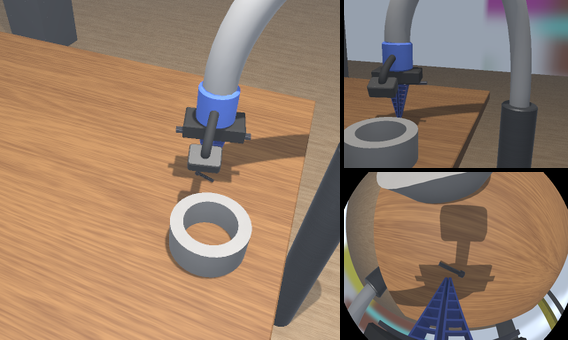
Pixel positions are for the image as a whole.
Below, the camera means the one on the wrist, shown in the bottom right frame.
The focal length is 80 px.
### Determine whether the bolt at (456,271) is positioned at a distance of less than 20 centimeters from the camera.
Yes.

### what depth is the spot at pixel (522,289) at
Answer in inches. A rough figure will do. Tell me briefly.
The spot at pixel (522,289) lies at roughly 5 inches from the camera.

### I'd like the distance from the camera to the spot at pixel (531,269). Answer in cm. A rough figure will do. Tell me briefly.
The spot at pixel (531,269) appears at a camera distance of 11 centimeters.

